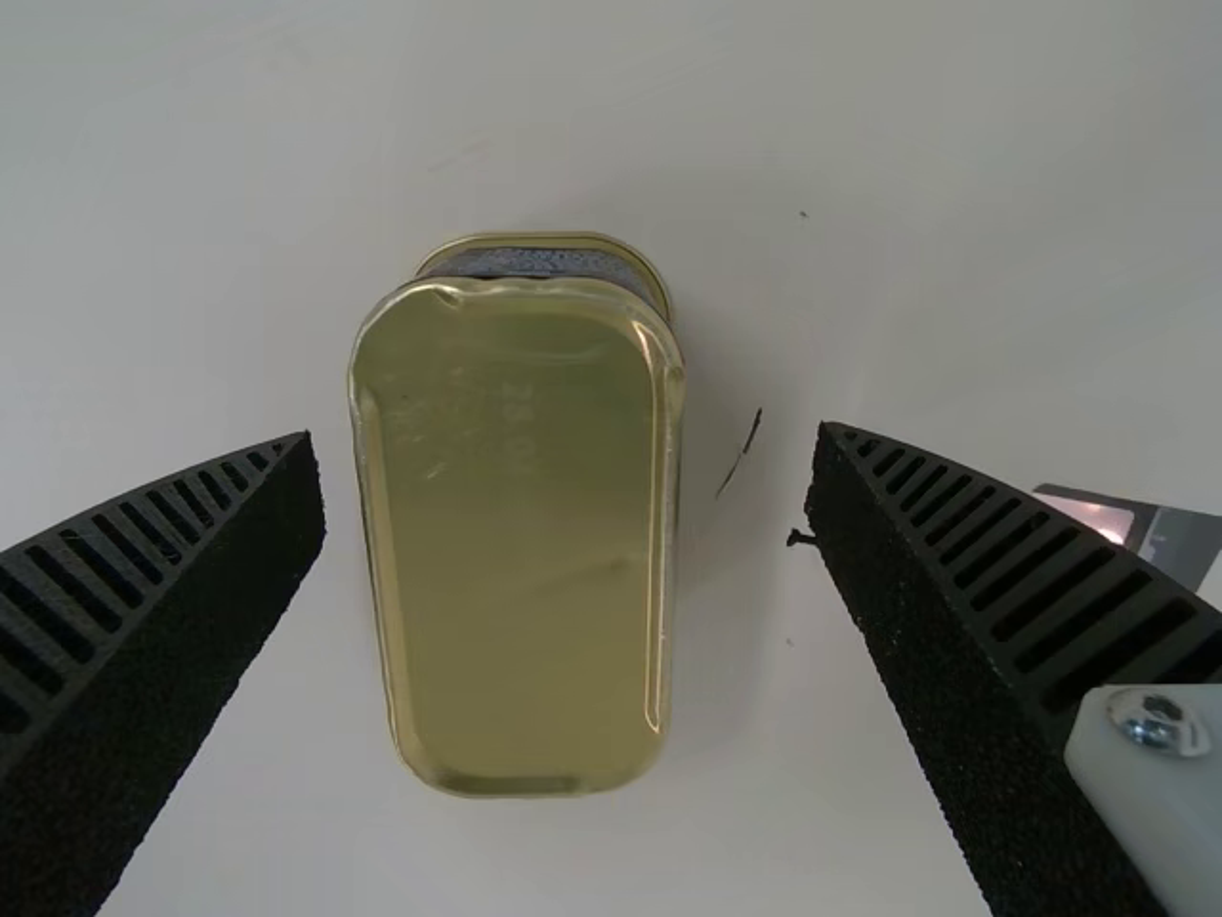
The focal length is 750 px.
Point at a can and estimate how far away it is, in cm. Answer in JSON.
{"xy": [516, 377], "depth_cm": 11.0}
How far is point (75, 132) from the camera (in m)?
0.145
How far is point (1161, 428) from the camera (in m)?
0.169
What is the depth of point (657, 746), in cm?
13.6
